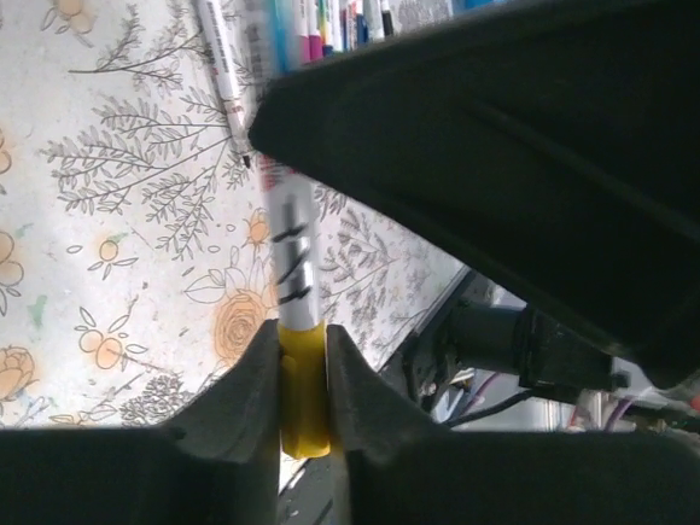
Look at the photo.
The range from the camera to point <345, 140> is 90 millimetres.
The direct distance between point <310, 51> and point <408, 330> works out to 240 millimetres.
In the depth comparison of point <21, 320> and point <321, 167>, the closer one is point <321, 167>.
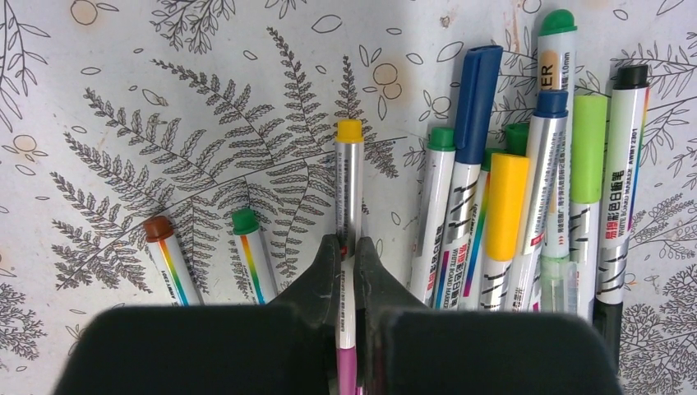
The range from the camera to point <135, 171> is 139 millimetres.
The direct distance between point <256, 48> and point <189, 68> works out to 25 millimetres.
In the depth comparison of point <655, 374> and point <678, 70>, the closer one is point <678, 70>.
